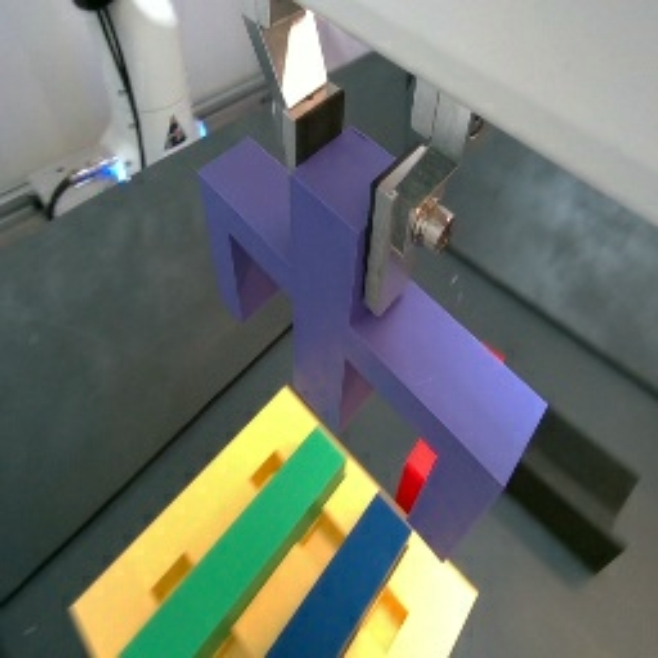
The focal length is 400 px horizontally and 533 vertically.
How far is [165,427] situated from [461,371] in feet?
1.244

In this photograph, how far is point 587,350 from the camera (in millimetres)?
552

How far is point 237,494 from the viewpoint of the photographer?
0.366 m

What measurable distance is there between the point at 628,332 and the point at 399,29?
0.599 meters

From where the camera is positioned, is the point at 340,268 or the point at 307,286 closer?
the point at 340,268

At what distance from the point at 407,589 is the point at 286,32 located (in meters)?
0.319

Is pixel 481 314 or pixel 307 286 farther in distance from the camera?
pixel 481 314

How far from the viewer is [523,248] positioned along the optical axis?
59.4 cm

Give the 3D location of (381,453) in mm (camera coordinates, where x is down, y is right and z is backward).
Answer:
(103, 68, -455)

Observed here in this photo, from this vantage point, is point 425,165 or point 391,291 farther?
point 391,291

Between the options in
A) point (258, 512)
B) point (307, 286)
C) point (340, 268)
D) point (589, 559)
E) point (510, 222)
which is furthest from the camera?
point (510, 222)

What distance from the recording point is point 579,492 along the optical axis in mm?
434

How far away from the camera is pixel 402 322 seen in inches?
5.78

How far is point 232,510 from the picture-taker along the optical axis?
1.178 feet

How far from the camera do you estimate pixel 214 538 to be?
34.5 centimetres

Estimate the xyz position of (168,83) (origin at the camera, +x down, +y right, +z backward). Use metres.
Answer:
(-0.248, -0.203, -0.531)

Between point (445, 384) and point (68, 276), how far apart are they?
39.2 centimetres

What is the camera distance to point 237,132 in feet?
1.643

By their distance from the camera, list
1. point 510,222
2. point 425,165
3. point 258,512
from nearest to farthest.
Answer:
point 425,165, point 258,512, point 510,222

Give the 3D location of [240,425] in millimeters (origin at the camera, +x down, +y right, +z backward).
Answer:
(81, -94, -466)

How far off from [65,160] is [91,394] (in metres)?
0.471

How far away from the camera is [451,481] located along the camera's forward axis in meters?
0.141

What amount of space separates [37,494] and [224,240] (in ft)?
1.037
